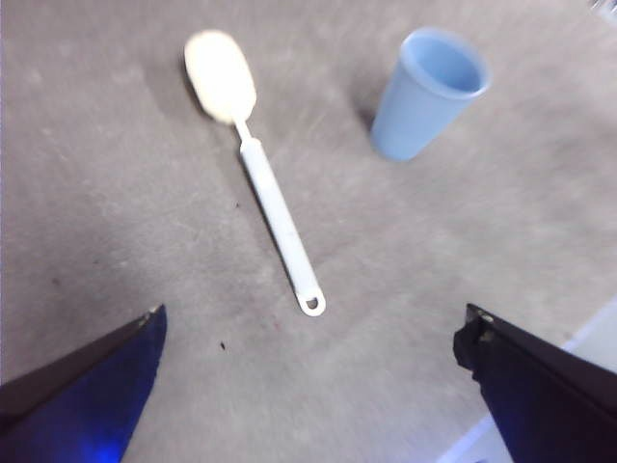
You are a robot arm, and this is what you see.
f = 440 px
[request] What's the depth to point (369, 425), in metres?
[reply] 0.32 m from the camera.
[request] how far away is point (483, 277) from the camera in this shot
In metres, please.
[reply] Roughly 0.41 m from the viewpoint.
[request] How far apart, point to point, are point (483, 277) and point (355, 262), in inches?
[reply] Best guess: 5 in.
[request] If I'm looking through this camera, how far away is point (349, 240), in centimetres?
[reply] Close to 39 cm.
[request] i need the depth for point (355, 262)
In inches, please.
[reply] Depth: 15 in.
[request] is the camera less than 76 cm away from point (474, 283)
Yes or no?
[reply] yes
